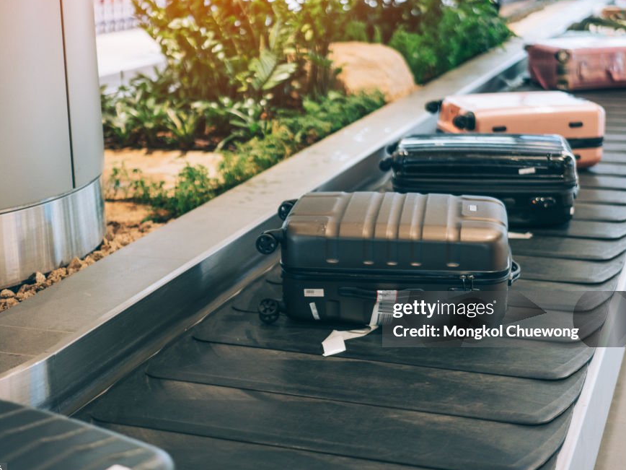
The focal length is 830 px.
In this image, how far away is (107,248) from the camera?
3.72 meters

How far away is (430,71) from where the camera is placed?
308 inches

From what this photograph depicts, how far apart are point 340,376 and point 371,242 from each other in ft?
1.44

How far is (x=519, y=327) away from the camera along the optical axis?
269cm

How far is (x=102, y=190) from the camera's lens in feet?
12.2

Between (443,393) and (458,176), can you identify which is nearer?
(443,393)

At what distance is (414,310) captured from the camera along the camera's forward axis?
2618 millimetres

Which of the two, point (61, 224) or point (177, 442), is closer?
point (177, 442)

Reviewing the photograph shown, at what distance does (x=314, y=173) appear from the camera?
14.1ft

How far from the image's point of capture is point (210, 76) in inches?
253

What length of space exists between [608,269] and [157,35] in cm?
435

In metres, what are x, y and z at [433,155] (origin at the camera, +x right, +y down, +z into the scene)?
(0.53, -0.35, 3.68)

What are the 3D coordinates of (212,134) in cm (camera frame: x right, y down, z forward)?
(-73, -73, 603)

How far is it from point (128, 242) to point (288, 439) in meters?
1.92

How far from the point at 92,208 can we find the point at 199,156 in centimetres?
200

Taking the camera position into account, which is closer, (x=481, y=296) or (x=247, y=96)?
(x=481, y=296)

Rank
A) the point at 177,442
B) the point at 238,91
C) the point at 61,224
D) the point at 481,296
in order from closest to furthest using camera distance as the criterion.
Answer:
the point at 177,442 < the point at 481,296 < the point at 61,224 < the point at 238,91

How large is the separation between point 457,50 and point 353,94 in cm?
194

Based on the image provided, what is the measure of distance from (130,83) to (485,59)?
11.9 feet

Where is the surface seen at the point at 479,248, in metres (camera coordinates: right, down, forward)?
(0.51, 0.04, 2.55)

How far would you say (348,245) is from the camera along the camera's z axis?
8.57 feet

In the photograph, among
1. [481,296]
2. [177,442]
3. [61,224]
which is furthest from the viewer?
[61,224]

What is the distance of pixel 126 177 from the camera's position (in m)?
4.76
